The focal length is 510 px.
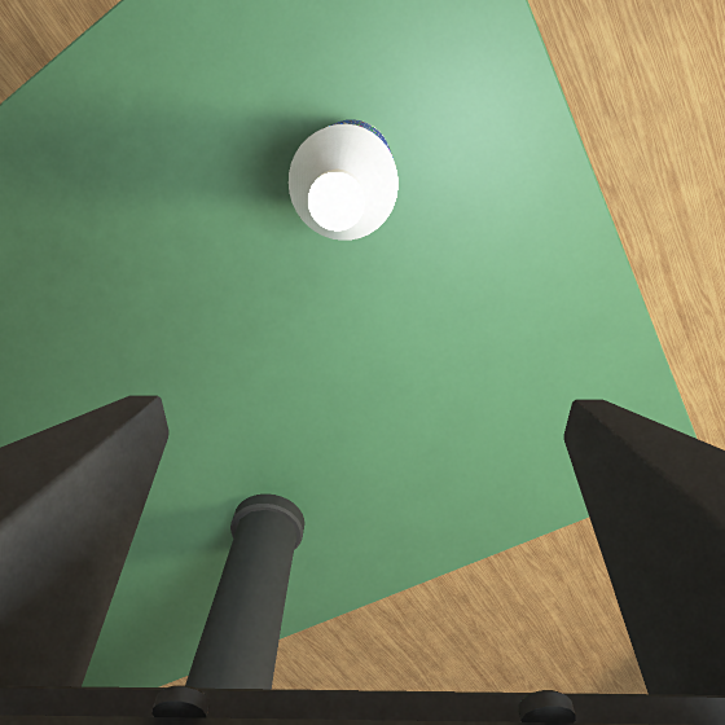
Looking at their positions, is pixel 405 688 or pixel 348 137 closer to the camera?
pixel 348 137

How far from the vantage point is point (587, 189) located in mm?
462

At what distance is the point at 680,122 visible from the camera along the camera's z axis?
1.005m

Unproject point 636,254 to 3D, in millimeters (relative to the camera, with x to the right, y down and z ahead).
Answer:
(601, -237, 1123)

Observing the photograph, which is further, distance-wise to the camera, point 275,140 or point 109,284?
point 109,284

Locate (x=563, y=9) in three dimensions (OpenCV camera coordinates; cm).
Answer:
(36.5, -63.9, 92.8)

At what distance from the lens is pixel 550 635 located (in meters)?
1.691

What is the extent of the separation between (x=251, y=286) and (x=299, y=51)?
0.210 metres

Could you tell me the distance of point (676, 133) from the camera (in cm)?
101.4

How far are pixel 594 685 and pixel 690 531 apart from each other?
2.210 meters

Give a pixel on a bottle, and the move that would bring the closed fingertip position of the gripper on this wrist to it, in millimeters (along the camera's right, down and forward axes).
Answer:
(341, 187), offset (-12, -102, 159)

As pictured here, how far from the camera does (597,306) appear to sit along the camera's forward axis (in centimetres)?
51.2

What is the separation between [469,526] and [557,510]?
109 millimetres

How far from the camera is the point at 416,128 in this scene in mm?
443

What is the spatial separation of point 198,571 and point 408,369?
0.412 m

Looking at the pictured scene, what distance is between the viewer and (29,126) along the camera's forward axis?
44.9 centimetres

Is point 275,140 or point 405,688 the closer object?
point 275,140

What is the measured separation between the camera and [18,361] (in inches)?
21.83
